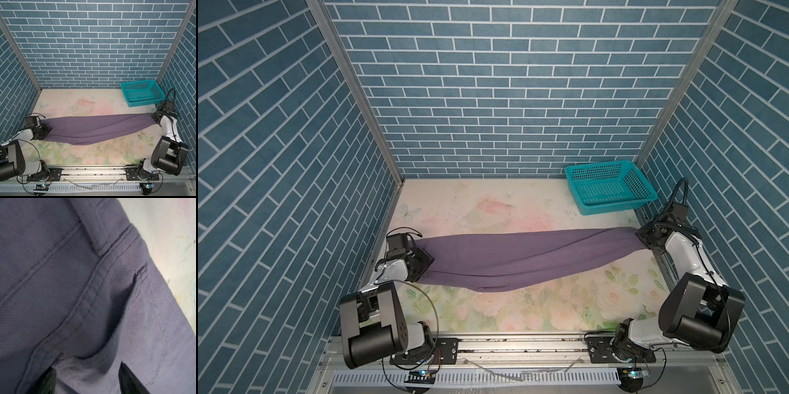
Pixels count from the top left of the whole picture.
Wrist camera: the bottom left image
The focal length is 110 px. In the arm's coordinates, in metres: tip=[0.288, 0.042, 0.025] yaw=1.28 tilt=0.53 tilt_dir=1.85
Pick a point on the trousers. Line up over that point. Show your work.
Trousers: pixel (53, 291)
Going straight down, the gripper lands at: (88, 361)
Gap right in the picture ≈ -0.026 m
Gap up in the picture ≈ 0.058 m
Picture right, in the arm's axes = (cos(yaw), sin(yaw)) = (cos(1.28), sin(1.28)) = (0.287, 0.958)
Picture up, in the arm's axes = (-sin(yaw), cos(yaw)) = (-0.958, 0.287)
Move = gap right × picture right + gap up × picture up = -0.026 × (0.287, 0.958) + 0.058 × (-0.958, 0.287) = (-0.063, -0.008) m
New position = tip + move = (0.288, 0.042) + (-0.063, -0.008) = (0.225, 0.034) m
Distance to move = √((-0.063)² + (-0.008)²) = 0.064 m
Lined up before moving (within 0.02 m)? 0.064 ≥ 0.02, so no
